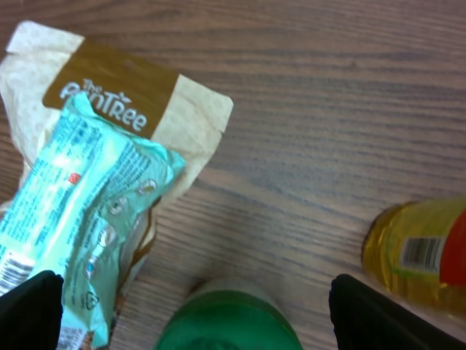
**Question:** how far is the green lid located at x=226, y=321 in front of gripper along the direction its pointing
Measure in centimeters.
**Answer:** 1.3

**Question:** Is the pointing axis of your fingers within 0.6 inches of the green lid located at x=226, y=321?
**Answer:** No.

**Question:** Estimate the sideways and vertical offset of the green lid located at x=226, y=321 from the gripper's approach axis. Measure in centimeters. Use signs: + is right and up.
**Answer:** 0.9, -2.8

